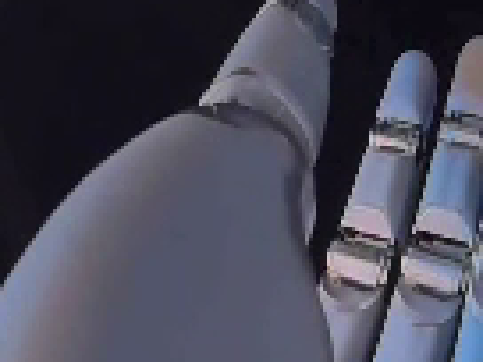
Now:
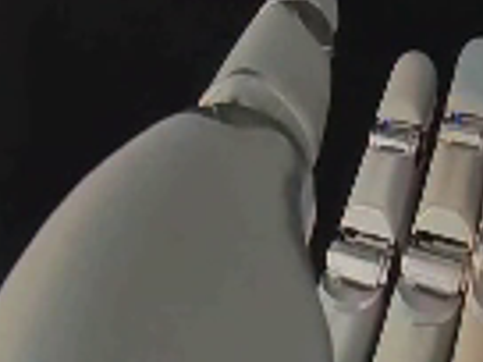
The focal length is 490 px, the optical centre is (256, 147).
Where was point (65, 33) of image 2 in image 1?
out of view
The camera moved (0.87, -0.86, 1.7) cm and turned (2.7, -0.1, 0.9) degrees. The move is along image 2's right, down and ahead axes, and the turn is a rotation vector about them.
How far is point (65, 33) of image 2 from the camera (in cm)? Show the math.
In image 1: out of view, so can't triangulate
Depth: about 67.6 cm
